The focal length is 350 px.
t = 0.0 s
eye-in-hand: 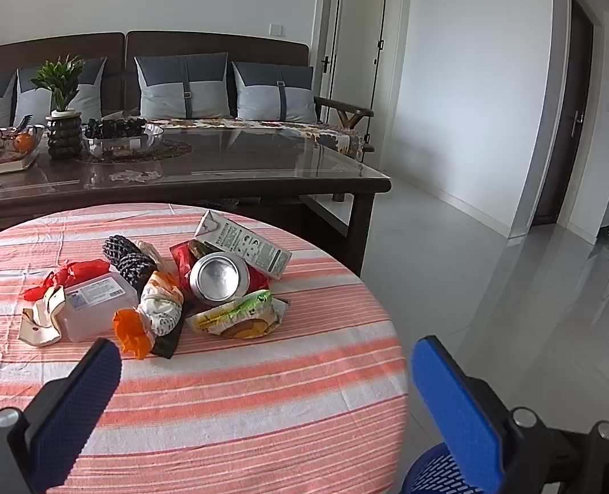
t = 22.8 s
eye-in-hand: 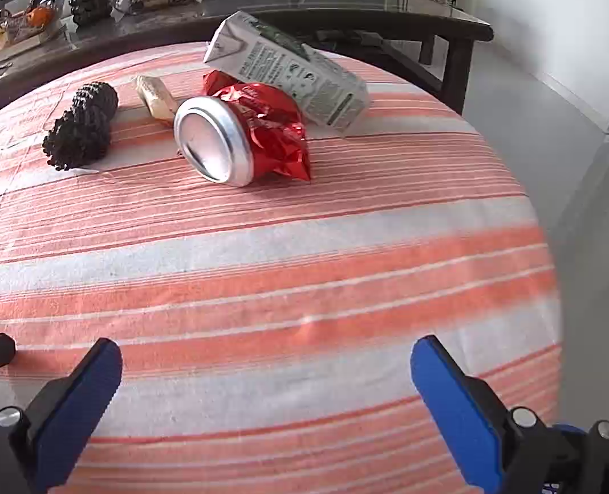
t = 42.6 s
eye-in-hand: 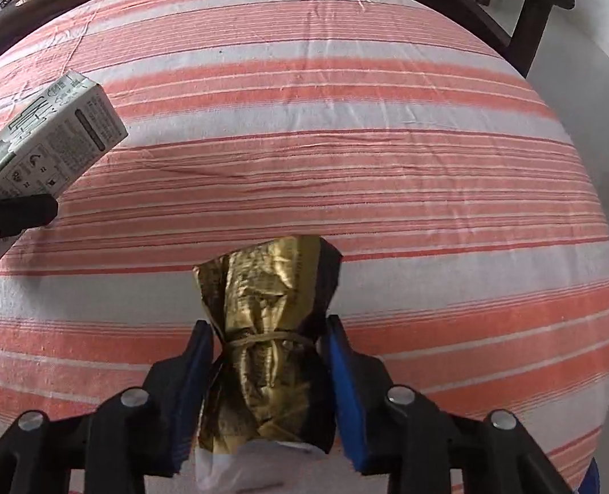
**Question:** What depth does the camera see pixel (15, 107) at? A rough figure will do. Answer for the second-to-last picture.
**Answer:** 1 ft

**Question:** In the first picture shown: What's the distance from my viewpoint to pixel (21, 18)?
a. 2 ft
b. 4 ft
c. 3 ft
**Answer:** b.

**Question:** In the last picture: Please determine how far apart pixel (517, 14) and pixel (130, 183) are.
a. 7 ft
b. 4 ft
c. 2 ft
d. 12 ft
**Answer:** a.

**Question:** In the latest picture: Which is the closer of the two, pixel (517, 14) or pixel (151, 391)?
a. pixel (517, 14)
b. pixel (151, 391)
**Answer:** b.

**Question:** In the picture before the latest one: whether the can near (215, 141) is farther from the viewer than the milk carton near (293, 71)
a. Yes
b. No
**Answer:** b.

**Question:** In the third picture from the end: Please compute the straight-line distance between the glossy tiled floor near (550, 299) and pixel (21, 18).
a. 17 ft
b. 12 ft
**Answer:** b.

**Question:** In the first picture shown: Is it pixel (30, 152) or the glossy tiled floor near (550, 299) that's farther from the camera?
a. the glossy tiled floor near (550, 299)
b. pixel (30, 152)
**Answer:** a.

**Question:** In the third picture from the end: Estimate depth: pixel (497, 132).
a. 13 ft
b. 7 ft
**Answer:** b.

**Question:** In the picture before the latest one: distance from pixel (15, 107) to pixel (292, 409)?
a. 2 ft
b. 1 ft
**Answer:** a.

